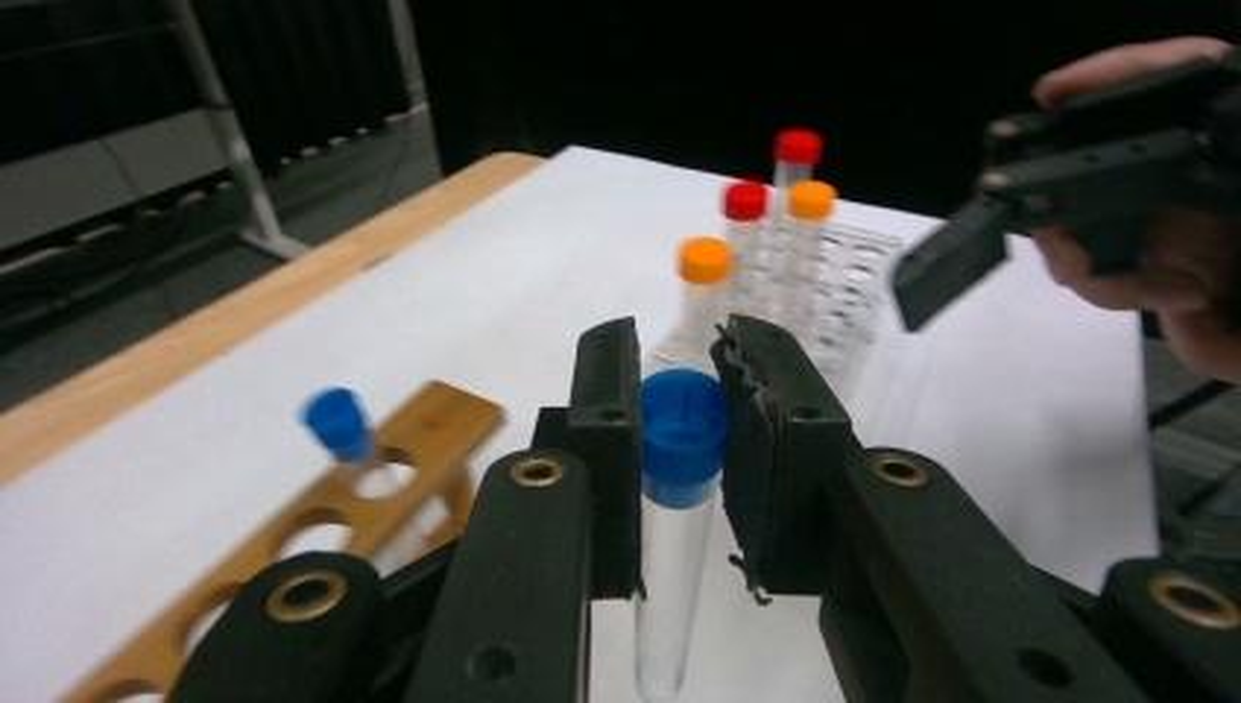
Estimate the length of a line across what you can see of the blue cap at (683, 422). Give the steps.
True span ≈ 2.1 cm
Edges: (683, 370), (683, 508)
Span in pixels = 508 - 370 = 138 px
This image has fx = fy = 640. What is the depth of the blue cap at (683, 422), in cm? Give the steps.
Distance = focal length · true span / span in pixels = 640 · 2.1 / 138 = 9.7 cm
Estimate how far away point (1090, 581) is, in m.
0.268
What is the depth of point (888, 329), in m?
0.409
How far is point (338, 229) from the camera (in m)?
1.847
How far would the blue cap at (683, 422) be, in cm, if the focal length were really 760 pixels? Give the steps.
Distance = focal length · true span / span in pixels = 760 · 2.1 / 138 = 11.6 cm
